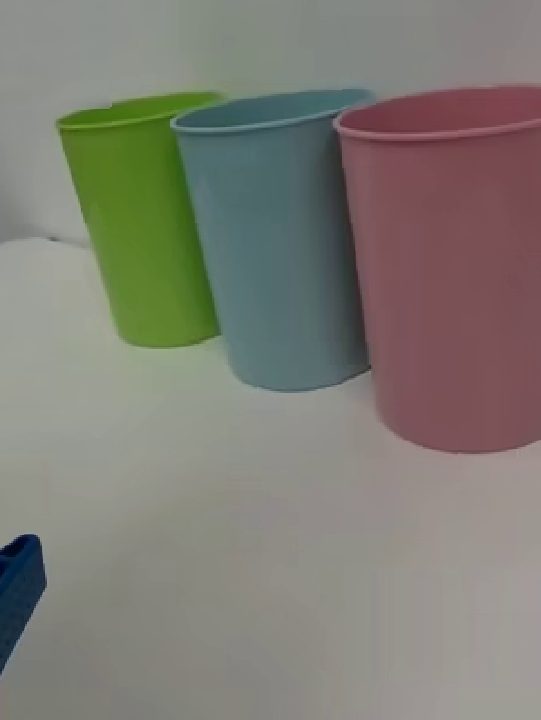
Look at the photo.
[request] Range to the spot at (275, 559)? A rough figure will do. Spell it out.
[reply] Four hundred thirty millimetres
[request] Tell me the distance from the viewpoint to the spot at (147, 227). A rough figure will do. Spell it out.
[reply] Six hundred fifty-six millimetres
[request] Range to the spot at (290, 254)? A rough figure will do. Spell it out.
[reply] Five hundred forty-five millimetres
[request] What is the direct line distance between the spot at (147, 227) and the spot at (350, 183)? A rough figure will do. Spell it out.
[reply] Two hundred fifty-two millimetres
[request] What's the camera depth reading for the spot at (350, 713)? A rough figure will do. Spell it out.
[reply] Three hundred thirty-two millimetres
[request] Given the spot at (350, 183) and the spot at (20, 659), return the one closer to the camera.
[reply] The spot at (20, 659)
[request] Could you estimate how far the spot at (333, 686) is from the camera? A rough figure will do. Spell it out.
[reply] Three hundred forty-seven millimetres
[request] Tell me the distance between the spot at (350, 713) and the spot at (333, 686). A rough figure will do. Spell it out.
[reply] Seventeen millimetres
